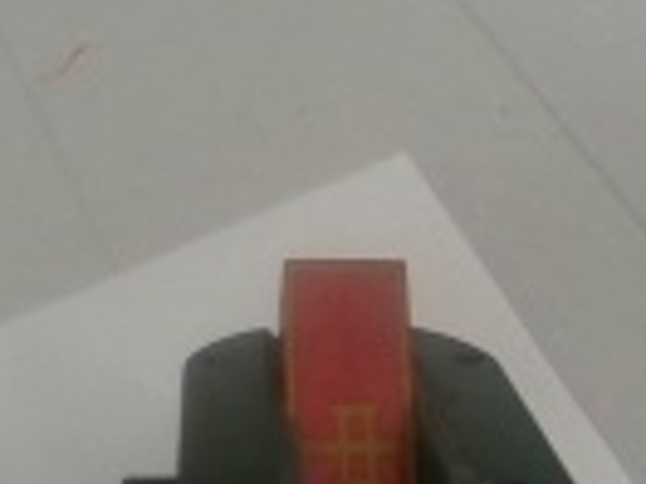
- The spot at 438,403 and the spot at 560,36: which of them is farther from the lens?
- the spot at 560,36
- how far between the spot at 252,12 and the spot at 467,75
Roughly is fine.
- 2 inches
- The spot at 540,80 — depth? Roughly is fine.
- 9 inches
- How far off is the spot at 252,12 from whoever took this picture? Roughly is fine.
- 9 inches
